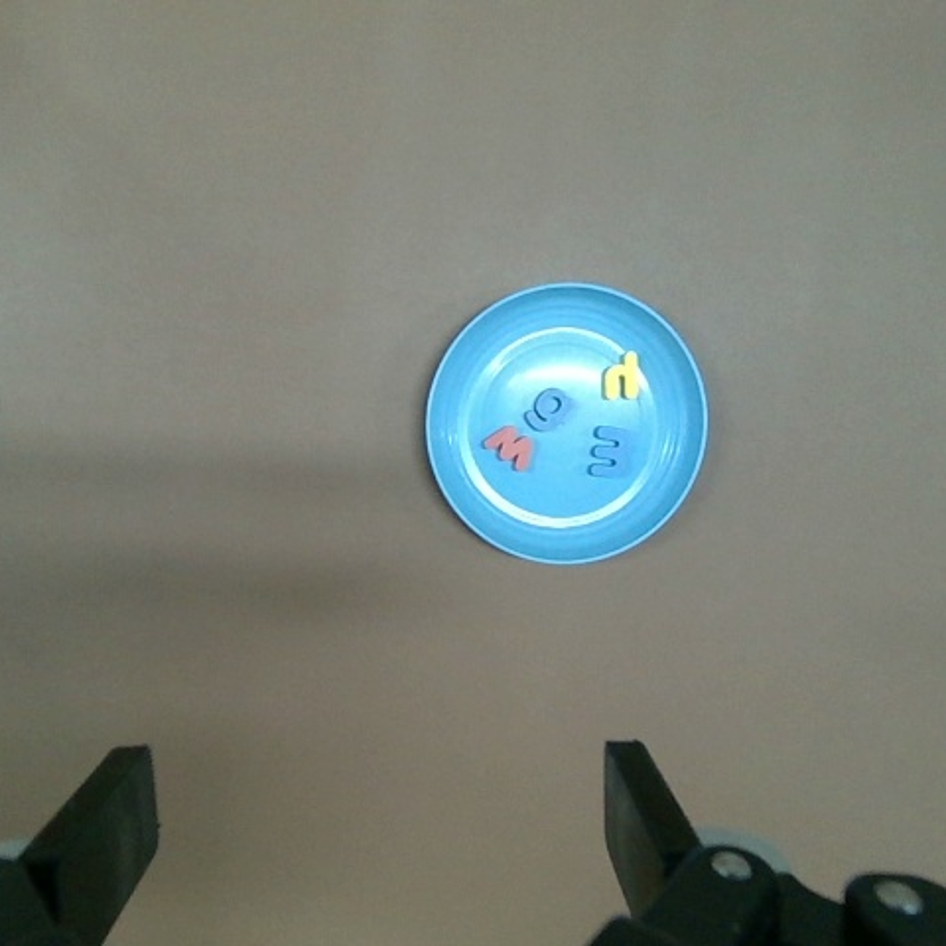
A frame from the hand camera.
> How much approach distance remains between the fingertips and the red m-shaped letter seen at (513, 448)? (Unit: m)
Around 0.397 metres.
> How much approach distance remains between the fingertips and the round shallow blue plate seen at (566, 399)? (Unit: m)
Around 0.396 metres.
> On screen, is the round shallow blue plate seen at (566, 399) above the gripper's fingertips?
Yes.
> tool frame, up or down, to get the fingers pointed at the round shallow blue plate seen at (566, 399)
Up.
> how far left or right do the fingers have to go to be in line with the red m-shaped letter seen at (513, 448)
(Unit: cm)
Right: 7.4 centimetres.
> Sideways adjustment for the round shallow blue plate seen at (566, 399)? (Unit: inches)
Right: 4.4 inches.
